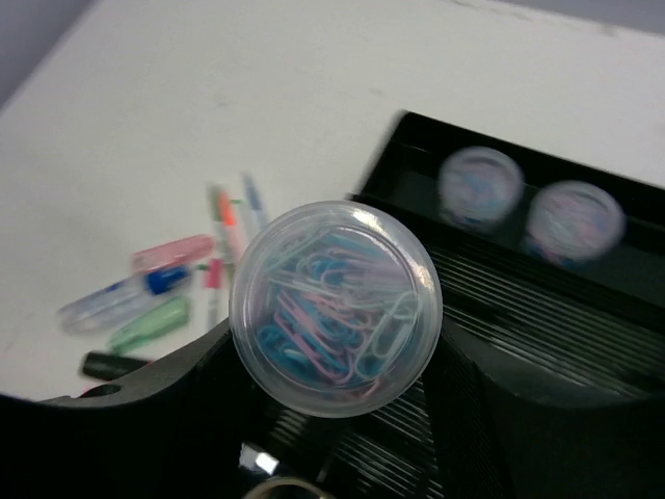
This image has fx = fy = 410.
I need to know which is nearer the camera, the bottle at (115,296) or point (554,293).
Point (554,293)

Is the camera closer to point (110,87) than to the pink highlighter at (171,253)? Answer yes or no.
No

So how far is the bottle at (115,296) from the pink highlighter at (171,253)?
2.5 in

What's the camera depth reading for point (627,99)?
15.0 in

